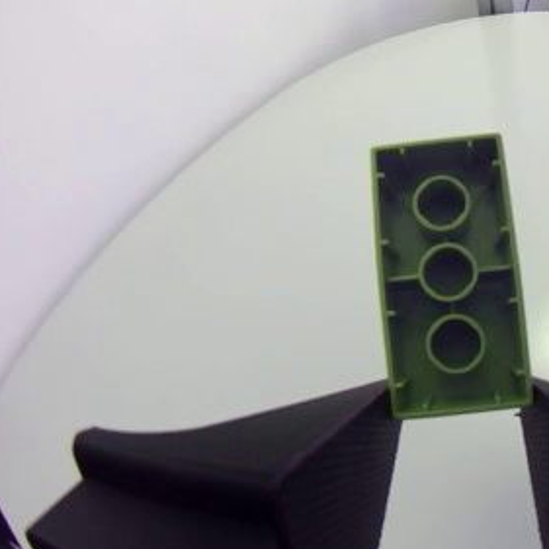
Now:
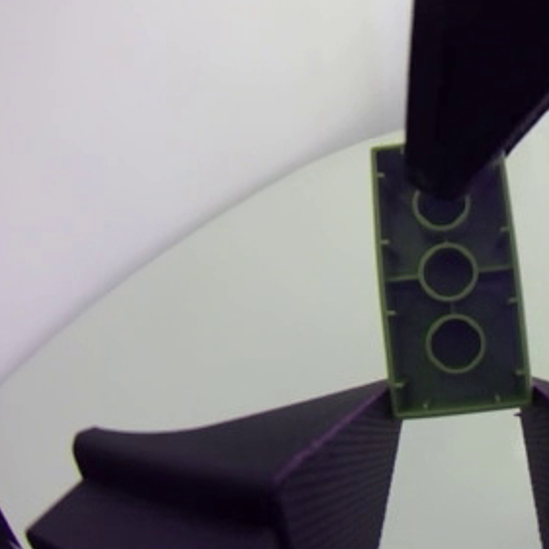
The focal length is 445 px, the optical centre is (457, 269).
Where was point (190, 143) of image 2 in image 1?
[168, 86]
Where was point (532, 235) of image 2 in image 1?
[530, 144]
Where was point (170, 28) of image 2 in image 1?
out of view
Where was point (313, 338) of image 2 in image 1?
[317, 268]
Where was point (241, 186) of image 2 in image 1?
[224, 120]
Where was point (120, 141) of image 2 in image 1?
[95, 97]
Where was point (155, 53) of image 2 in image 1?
[121, 2]
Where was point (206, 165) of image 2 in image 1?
[186, 104]
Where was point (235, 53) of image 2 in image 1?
out of view
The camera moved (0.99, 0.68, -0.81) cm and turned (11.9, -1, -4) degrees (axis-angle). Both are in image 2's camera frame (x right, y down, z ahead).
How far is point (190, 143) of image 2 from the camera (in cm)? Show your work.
Match in image 1: (168, 86)
Lens distortion: too large to triangulate
Depth ≈ 55.2 cm
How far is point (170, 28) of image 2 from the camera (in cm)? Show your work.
Match in image 1: out of view, so can't triangulate
Depth ≈ 45.7 cm
